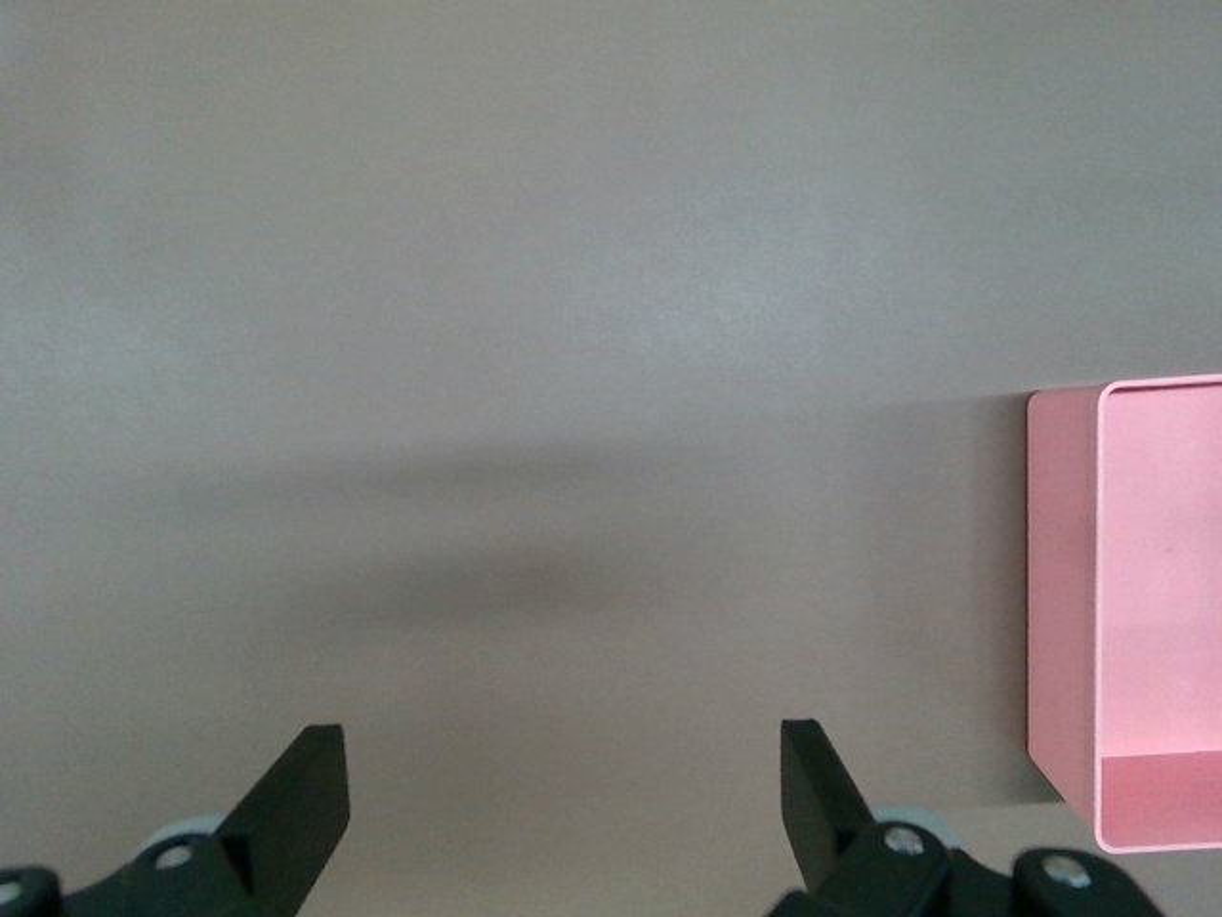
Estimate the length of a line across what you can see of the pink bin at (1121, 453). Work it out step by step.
True size ≈ 32.9 cm
Edges: (1124, 383), (1124, 851)
Size in the image = 851 - 383 = 468 px
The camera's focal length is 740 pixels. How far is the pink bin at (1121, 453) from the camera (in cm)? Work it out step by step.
Distance = focal length · true size / size in the image = 740 · 32.9 / 468 = 52.0 cm
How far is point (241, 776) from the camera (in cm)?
60.8
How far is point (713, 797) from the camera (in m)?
0.603
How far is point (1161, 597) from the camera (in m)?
0.573
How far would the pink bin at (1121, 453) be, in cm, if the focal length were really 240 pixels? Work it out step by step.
Distance = focal length · true size / size in the image = 240 · 32.9 / 468 = 16.9 cm
